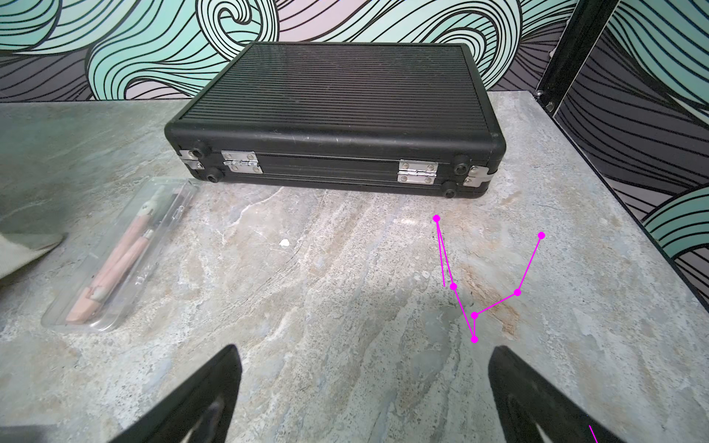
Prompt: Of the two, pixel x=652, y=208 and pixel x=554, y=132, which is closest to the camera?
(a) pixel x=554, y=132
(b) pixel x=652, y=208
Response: b

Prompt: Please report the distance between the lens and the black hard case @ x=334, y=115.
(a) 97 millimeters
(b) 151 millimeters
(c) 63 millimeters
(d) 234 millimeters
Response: d

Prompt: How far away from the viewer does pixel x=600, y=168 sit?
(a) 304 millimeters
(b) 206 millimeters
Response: a

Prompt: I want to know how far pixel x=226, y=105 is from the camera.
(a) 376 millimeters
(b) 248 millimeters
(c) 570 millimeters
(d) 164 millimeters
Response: b

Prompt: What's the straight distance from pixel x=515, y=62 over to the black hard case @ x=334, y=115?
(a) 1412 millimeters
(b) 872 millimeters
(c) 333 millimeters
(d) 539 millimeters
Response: c

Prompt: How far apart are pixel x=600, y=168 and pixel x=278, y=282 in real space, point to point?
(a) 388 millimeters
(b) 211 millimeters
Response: a

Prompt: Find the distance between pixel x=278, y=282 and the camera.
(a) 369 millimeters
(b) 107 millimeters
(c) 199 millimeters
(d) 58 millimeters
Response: c

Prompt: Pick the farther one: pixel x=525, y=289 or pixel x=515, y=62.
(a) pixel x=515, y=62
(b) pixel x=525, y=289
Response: a

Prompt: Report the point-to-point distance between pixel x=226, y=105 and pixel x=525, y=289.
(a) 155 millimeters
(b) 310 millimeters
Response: b

